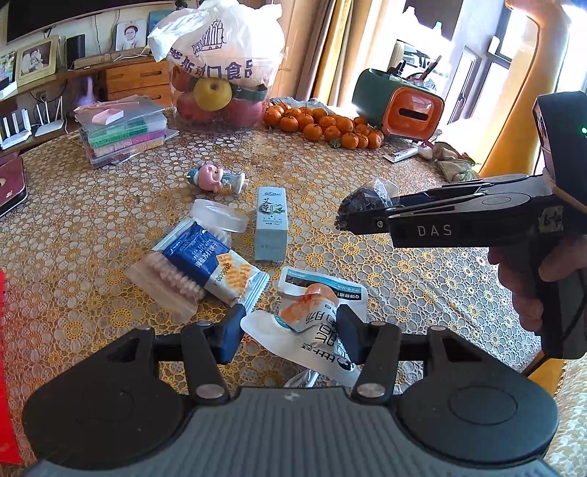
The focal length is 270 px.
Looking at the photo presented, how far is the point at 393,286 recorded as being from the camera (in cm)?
27.4

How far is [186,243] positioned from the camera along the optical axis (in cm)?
21.8

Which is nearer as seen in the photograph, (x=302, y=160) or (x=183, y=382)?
(x=183, y=382)

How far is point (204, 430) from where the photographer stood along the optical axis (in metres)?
0.046

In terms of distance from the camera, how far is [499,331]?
252 millimetres

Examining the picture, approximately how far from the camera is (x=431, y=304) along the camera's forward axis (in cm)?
26.5

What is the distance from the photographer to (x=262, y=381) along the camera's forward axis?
0.186m

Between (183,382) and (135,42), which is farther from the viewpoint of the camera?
(135,42)

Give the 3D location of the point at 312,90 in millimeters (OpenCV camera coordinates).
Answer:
(118, -859, 1362)

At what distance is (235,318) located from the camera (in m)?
0.126

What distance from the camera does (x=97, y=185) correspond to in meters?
0.303

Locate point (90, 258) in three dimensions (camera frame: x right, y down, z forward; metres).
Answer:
(-0.204, 0.014, 0.226)

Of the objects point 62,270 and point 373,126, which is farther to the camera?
point 373,126

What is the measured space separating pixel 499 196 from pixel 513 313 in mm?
267

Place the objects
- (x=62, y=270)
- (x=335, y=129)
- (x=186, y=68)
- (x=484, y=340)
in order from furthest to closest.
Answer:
(x=335, y=129), (x=186, y=68), (x=484, y=340), (x=62, y=270)

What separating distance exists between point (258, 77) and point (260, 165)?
0.541 feet

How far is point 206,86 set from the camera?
1.253 feet

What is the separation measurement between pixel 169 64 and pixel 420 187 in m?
0.512

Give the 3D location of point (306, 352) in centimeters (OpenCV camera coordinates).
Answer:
(0.8, 5.2, 12.5)

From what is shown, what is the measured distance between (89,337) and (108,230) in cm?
12.7

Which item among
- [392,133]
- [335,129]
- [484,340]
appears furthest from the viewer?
[392,133]

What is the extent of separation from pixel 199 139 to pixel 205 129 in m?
0.044

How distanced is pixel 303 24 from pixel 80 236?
5.144 feet
